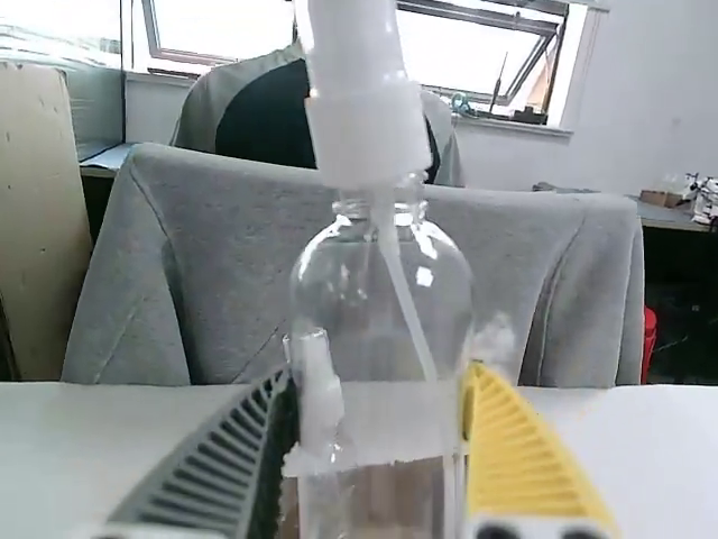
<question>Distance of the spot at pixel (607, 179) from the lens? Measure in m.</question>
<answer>Approx. 2.169 m</answer>
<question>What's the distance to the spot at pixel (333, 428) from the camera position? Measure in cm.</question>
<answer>Approx. 11.1 cm</answer>
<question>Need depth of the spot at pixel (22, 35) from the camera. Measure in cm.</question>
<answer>Approx. 131.3 cm</answer>
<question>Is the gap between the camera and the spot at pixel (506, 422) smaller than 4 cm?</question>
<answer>No</answer>
